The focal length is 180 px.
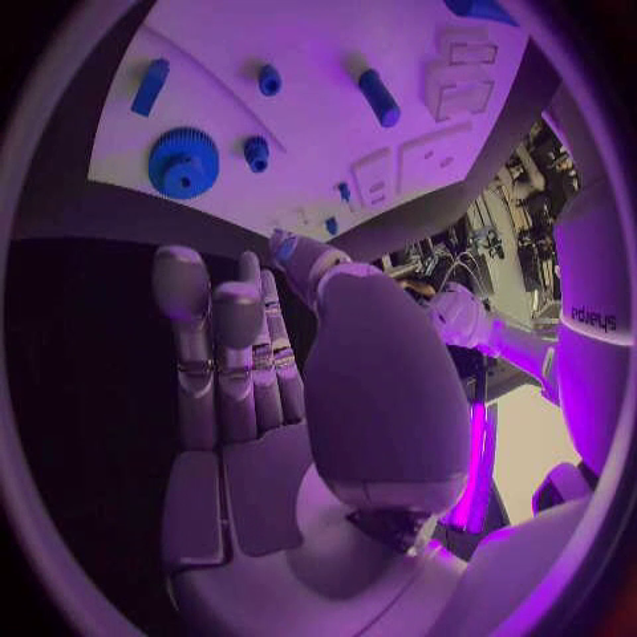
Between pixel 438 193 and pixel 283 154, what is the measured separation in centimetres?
32.7

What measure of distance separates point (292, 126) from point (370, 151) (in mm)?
100

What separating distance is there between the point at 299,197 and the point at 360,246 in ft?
1.02

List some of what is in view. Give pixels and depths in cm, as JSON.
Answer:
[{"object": "gear", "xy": [183, 162], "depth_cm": 9.2}, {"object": "board", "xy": [319, 133], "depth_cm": 13.0}]

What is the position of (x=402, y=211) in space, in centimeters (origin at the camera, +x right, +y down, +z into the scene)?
(19.6, -18.9, 33.9)

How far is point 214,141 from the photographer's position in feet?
0.34

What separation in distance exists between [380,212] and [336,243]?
0.405ft

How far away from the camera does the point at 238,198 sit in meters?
0.18

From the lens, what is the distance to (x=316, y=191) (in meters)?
0.22

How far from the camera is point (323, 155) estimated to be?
0.525 feet

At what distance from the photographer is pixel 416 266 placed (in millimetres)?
1508

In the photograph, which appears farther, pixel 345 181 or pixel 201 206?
pixel 345 181

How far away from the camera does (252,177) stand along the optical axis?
15.8 cm

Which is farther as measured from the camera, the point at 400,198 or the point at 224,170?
the point at 400,198

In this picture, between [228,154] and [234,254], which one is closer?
[228,154]

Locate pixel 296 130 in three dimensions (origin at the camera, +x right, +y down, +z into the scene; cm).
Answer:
(-1.5, -13.1, 12.2)

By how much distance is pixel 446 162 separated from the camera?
0.612 ft

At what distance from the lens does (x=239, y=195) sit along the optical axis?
0.17m
